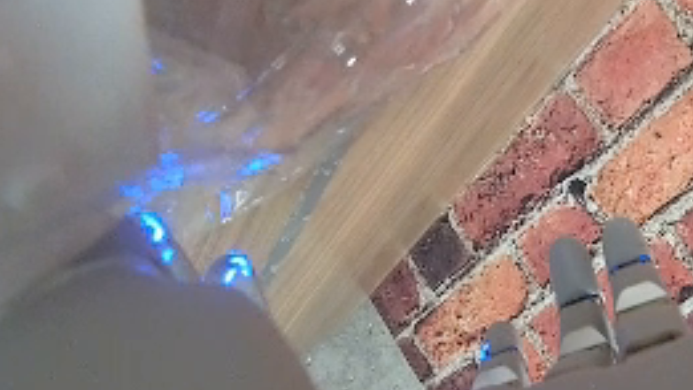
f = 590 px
> In this picture, how far from the camera is the point at (535, 72) (meters)? Roughly is fine.
The point at (535, 72) sits about 0.40 metres away.
> Work out which of the point at (383, 256) and the point at (673, 78) is closer to the camera.
The closer one is the point at (673, 78).
> Depth estimate for the point at (521, 128), please. (in meters) Roughly is fine.
Approximately 0.53 metres.
> Between the point at (407, 128) and the point at (373, 83), what's closest to the camera?
The point at (373, 83) is closest.
> What is the distance between the camera and the point at (277, 30) (meters)? Roughly is fine.
About 0.19 metres from the camera.
> Work out how far the point at (407, 128) is from the point at (277, 30). (in meters) Roughly is fine.
Approximately 0.15 metres.
